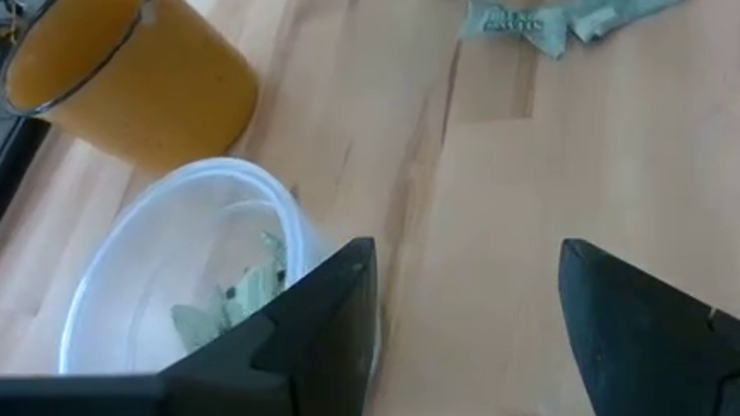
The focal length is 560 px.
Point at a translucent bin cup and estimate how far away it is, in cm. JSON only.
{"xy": [184, 245], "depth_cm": 23.2}
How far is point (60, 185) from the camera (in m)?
0.403
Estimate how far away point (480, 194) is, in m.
0.252
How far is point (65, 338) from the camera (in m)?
0.194
